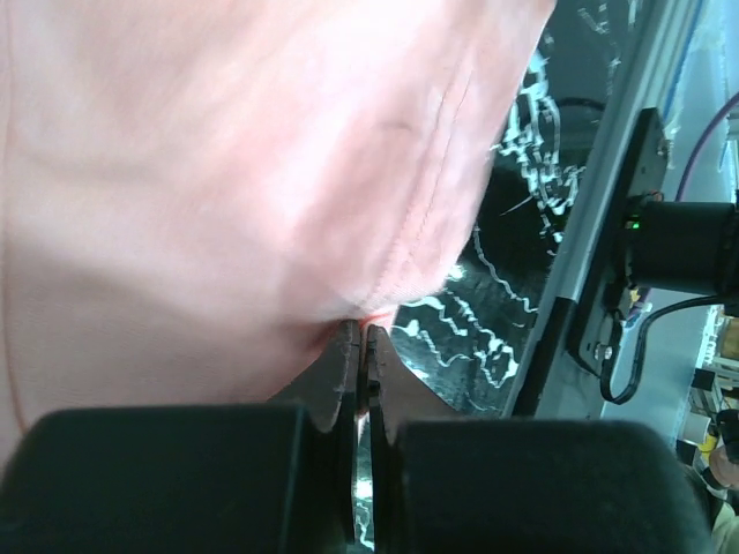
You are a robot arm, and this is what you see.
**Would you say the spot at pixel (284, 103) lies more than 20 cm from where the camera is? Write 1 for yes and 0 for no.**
0

